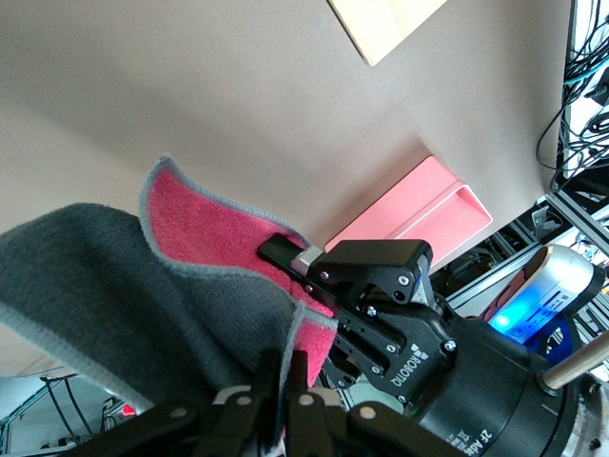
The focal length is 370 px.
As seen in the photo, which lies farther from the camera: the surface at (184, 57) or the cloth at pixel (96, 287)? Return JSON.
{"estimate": "surface at (184, 57)"}
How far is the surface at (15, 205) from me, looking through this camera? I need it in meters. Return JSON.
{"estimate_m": 0.461}
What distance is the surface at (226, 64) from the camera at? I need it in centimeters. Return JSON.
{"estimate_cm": 43.4}
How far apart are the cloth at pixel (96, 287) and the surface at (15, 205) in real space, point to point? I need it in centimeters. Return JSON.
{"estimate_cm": 40.3}
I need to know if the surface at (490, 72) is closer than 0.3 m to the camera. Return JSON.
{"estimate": false}
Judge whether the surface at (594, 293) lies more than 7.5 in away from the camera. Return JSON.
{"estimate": true}
